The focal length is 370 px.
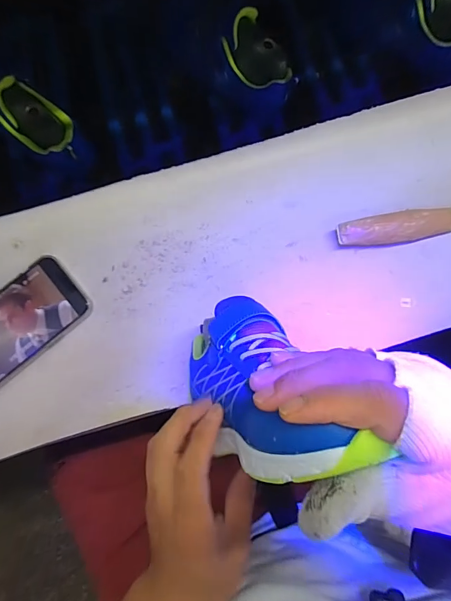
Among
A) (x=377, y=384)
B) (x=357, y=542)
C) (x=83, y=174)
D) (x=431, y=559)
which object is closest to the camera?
(x=377, y=384)

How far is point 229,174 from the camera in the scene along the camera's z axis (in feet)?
1.366

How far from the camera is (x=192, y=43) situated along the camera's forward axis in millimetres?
500

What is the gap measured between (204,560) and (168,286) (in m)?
0.243

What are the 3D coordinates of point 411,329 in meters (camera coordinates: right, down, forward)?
(0.193, 0.029, 0.397)

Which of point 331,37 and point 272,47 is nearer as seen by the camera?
point 272,47

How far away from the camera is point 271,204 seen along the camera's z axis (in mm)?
414

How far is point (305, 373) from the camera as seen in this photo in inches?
8.39

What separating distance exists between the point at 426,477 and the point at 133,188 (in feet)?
1.209

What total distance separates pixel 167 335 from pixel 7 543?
1.052 metres

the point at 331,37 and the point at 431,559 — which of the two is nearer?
the point at 431,559

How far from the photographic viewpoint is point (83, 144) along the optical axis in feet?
1.594

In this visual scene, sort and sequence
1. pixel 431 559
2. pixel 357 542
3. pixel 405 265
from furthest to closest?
pixel 405 265, pixel 357 542, pixel 431 559

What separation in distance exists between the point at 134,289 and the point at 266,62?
30.5 cm

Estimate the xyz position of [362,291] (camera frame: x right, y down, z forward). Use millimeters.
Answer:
(147, -11, 406)

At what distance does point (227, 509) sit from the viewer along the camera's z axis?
29.5 cm

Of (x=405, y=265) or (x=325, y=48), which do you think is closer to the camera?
(x=405, y=265)

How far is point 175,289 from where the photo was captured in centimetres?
40.1

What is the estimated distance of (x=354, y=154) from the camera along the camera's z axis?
429mm

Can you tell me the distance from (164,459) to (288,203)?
0.289 metres

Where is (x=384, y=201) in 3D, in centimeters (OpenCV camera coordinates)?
(18.0, -11.4, 42.5)

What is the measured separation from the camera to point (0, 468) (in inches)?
40.75

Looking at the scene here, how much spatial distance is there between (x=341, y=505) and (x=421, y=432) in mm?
51
